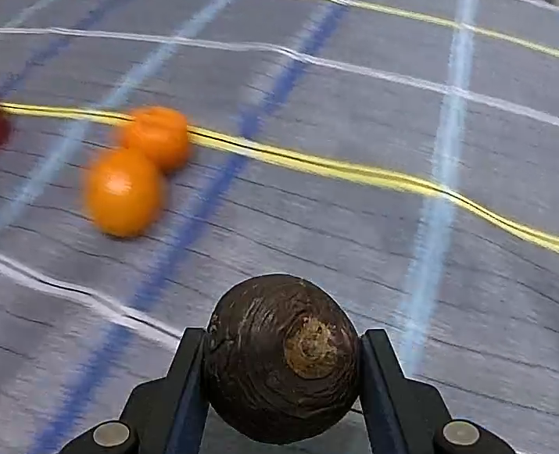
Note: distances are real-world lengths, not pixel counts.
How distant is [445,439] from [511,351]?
0.11 m

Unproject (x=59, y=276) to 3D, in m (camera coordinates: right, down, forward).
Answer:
(-0.098, 0.022, 0.197)

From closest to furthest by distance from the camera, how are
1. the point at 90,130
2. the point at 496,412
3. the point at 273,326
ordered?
the point at 273,326
the point at 496,412
the point at 90,130

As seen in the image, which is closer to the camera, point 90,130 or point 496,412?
point 496,412

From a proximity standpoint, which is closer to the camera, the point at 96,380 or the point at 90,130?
the point at 96,380

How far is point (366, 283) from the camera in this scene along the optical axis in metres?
0.19

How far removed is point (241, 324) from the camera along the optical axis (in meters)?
0.10

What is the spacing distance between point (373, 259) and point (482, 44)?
23.2cm

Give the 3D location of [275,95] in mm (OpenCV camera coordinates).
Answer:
(-2, -78, 280)

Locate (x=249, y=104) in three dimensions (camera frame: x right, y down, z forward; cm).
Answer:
(-1.8, -7.2, 27.5)

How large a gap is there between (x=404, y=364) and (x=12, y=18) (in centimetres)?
48.1

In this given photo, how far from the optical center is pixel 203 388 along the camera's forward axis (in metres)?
0.10

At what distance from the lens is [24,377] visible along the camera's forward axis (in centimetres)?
16.5

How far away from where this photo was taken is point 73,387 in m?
0.16

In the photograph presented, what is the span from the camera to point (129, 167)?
0.20 meters

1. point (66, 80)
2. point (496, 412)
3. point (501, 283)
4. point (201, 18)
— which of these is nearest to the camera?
point (496, 412)

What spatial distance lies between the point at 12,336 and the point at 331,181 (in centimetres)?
16.3

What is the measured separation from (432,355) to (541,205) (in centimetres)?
10.5

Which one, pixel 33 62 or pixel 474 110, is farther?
pixel 33 62

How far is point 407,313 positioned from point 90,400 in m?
0.13

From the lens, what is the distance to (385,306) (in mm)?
184

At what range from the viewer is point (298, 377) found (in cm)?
9.8

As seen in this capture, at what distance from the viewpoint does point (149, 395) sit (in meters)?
0.09
